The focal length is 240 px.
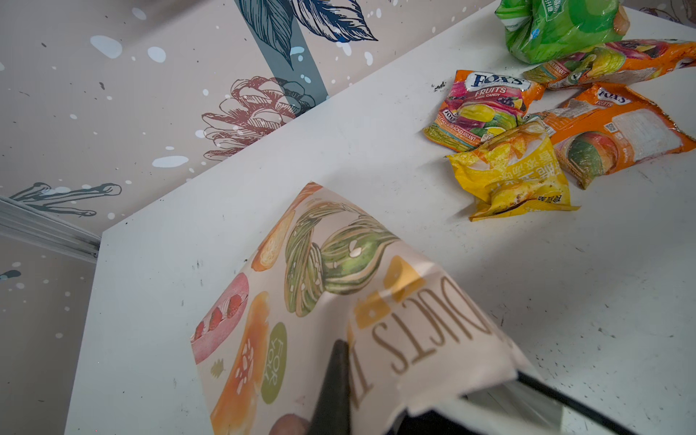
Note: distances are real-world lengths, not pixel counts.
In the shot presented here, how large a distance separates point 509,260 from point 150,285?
1.884ft

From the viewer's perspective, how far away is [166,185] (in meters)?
0.558

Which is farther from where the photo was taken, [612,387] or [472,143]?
[472,143]

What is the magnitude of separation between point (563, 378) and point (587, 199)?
20.1cm

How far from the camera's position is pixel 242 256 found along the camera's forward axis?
0.414 meters

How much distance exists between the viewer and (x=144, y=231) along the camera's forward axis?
1.690 feet

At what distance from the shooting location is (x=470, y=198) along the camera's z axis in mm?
349

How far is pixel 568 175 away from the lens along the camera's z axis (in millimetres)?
324

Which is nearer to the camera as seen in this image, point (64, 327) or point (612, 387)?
point (612, 387)

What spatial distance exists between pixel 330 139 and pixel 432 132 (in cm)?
19.5

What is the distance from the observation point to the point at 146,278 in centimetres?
45.3

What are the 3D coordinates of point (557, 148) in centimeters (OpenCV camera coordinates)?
(27.2, -7.7, 31.5)

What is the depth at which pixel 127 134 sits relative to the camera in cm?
46.2

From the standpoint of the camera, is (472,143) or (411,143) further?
(411,143)

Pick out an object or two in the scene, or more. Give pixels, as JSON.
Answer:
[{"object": "paper bag", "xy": [339, 282]}]

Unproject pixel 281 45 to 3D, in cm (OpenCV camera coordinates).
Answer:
(-12.4, -29.5, 46.5)

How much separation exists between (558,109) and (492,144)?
123mm

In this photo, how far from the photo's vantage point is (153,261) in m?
0.466
